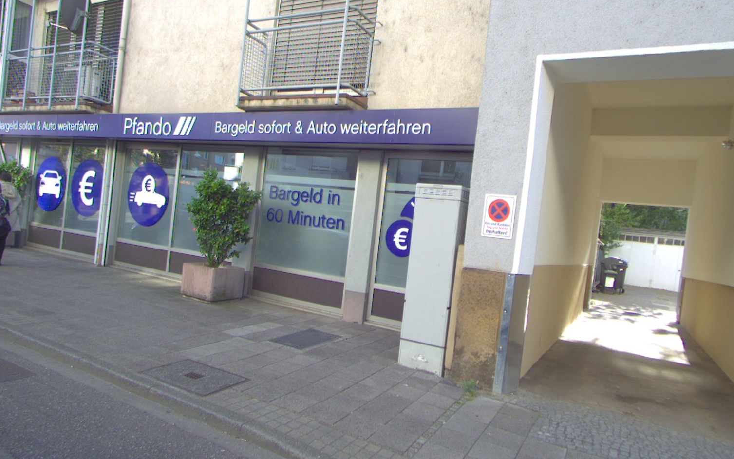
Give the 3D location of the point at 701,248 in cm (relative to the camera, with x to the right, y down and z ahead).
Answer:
(705, 39, 1004)

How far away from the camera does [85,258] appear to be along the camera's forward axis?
10.2 meters

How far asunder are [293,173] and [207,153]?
8.39 feet

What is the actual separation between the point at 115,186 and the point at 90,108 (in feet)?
4.93

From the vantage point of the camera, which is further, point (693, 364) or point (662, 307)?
point (662, 307)

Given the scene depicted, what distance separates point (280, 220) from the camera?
26.3 ft

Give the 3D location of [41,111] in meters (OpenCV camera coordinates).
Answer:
(-6.75, -2.35, 10.12)

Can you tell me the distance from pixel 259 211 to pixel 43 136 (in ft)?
18.7

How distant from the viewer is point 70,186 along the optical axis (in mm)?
10585

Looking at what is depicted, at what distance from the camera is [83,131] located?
9534 mm

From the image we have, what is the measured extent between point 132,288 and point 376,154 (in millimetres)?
4507

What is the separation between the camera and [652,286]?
25809 millimetres

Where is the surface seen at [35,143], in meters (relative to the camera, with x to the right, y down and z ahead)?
(-7.73, -1.92, 11.36)

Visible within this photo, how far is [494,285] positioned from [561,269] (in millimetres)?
3143

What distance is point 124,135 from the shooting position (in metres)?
8.89

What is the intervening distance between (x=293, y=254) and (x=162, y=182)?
10.9ft

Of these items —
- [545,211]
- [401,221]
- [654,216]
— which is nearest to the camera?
[545,211]

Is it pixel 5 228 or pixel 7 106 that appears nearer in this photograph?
pixel 5 228

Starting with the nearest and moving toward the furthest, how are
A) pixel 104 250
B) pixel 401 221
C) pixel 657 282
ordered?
pixel 401 221 → pixel 104 250 → pixel 657 282

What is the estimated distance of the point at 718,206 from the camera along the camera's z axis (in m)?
8.66

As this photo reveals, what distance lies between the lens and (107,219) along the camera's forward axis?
9.67 metres

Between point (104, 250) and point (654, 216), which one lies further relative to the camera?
point (654, 216)

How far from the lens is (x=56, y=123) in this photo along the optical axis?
32.7 ft
